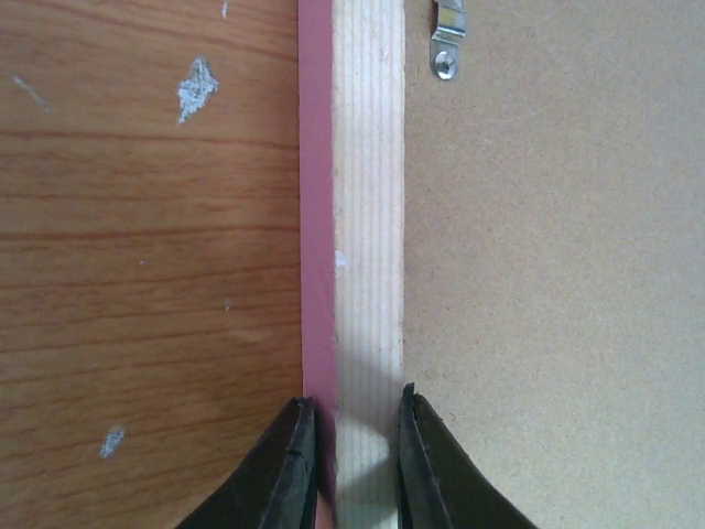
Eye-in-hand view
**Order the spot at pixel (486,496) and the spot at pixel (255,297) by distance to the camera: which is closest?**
the spot at pixel (486,496)

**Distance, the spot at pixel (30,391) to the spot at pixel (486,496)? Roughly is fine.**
about 8 cm

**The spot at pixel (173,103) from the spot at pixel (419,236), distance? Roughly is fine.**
about 6 cm

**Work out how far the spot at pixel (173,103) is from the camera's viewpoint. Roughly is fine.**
about 8 cm

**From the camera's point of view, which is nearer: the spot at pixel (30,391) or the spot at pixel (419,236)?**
the spot at pixel (30,391)

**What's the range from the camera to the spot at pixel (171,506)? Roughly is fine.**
about 9 cm

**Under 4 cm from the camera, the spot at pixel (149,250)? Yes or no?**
no

